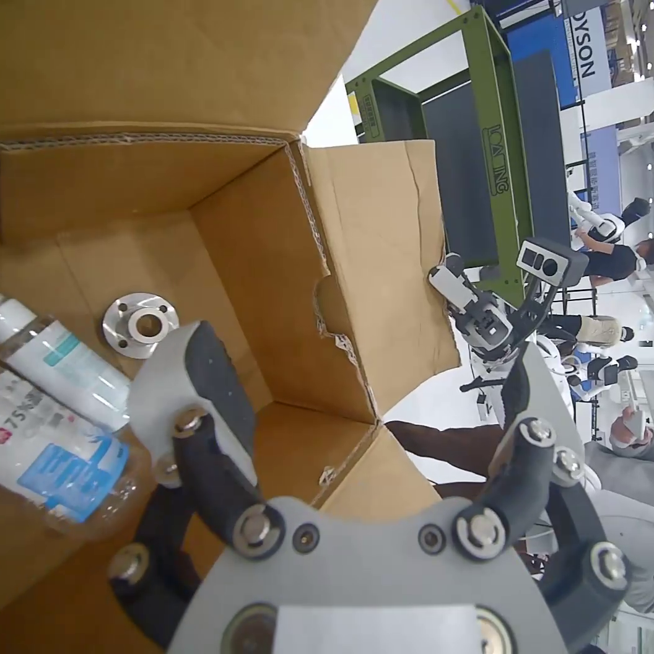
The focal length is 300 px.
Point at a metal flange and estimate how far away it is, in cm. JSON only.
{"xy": [139, 322], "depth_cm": 24.1}
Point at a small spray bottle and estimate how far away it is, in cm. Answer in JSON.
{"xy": [54, 353], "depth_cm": 17.3}
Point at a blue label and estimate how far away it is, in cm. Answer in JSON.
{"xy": [51, 450], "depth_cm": 15.6}
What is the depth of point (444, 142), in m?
1.141
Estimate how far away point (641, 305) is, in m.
5.240
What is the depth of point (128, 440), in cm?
22.4
